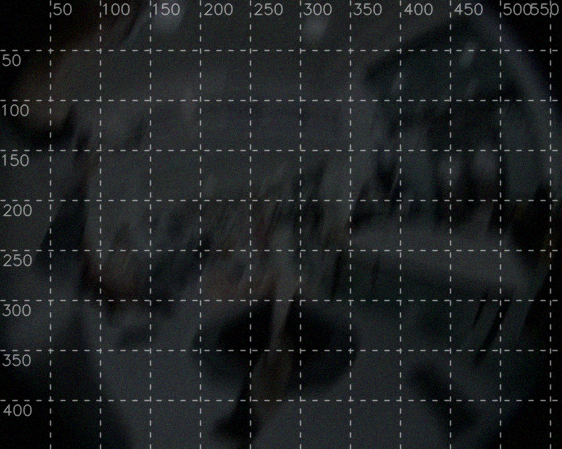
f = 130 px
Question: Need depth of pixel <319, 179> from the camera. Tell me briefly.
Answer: Approximately 498 cm.

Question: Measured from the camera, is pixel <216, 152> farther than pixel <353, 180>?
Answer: No

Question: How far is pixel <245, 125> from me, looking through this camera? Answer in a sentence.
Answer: Pixel <245, 125> sits about 228 cm away.

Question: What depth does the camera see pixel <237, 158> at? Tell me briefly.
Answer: Roughly 317 cm.

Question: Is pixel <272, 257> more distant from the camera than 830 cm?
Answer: No

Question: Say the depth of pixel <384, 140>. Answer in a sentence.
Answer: I'd say 239 cm.

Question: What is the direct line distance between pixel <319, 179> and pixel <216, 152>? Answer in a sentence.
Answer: I'd say 397 cm.

